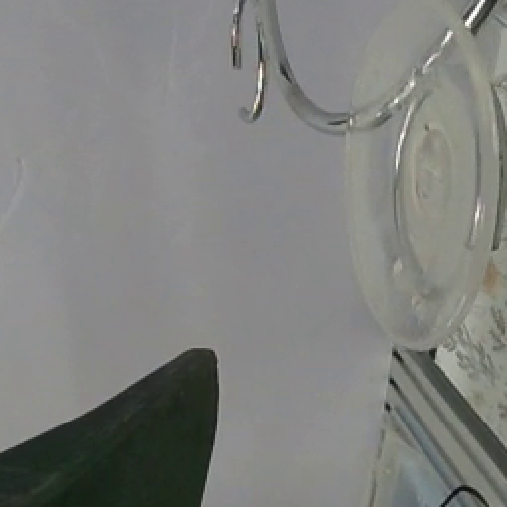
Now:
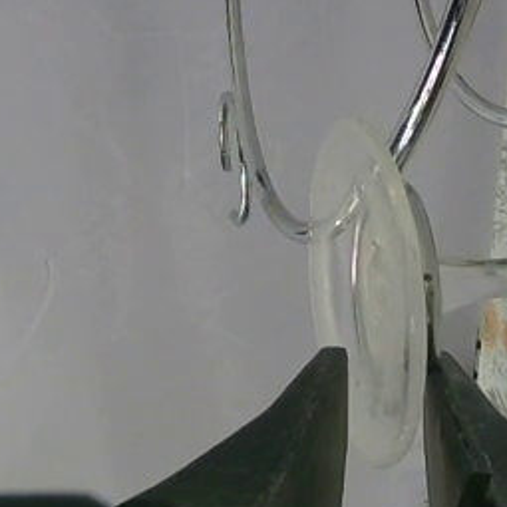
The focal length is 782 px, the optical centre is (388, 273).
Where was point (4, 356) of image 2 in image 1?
out of view
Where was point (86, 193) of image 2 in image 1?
[65, 92]
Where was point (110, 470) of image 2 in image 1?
[71, 378]
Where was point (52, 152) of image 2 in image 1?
[32, 44]
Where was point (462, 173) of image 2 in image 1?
hidden
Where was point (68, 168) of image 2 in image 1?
[48, 63]
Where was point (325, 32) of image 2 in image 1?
out of view
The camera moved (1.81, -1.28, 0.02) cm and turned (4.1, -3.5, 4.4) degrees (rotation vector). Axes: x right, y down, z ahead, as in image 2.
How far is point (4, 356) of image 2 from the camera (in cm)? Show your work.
In image 1: out of view, so can't triangulate
Depth ≈ 55.4 cm
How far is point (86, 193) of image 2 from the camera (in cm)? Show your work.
In image 1: (65, 92)
Lens distortion: small
With the camera's turn undone = (65, 92) rotated by (-4.1, 3.5, -4.4) degrees = (113, 176)
Parallax in x = 113 − 86 = 27 px
Pixels from centre = 113 − 388 = -275 px
Depth = (focal length × move right − pixels from centre × move ahead) ÷ parallax = (782 × 1.81 − (-275) × 0.02) ÷ 27 = (1415.42 − (-5.5)) ÷ 27 = 1420.92 ÷ 27 = 52.6 cm
